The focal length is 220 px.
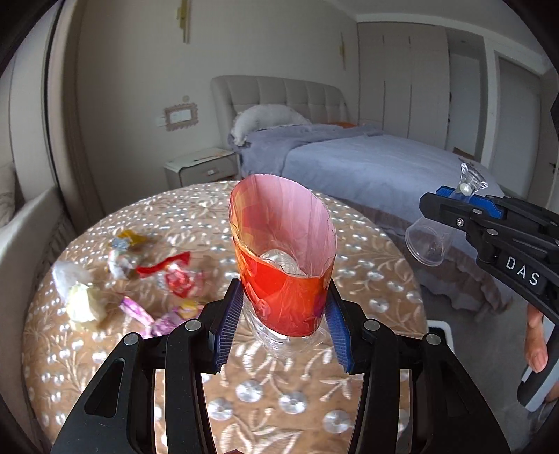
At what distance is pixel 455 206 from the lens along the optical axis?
0.333 feet

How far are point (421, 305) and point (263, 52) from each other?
2.235 meters

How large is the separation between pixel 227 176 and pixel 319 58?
6.607 ft

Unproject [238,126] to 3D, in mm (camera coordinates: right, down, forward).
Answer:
(-307, -774, 1404)

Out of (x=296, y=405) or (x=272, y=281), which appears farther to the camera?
(x=296, y=405)

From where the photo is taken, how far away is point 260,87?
1592 millimetres

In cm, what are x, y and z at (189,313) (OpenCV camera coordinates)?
(-10.1, 8.8, 21.3)

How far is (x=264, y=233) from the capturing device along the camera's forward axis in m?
0.121

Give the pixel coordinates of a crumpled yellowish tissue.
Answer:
[82,304]

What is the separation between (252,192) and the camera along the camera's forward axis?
11.0 cm

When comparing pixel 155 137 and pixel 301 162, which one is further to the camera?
pixel 155 137

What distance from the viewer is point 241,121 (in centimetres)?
141.8

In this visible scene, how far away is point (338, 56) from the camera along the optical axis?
2.149 m

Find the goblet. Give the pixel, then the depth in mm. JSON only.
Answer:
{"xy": [428, 243], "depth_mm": 153}

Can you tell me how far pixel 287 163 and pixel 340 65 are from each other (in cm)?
235.7

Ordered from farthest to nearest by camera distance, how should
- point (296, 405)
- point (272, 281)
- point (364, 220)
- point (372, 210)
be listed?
point (372, 210), point (364, 220), point (296, 405), point (272, 281)

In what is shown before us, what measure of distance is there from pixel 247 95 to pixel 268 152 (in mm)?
740

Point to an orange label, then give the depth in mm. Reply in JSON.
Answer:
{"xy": [285, 258], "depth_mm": 130}

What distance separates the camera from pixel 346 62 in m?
2.295

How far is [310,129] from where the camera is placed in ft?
5.487

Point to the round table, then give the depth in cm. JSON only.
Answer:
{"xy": [367, 279], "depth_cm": 28.2}
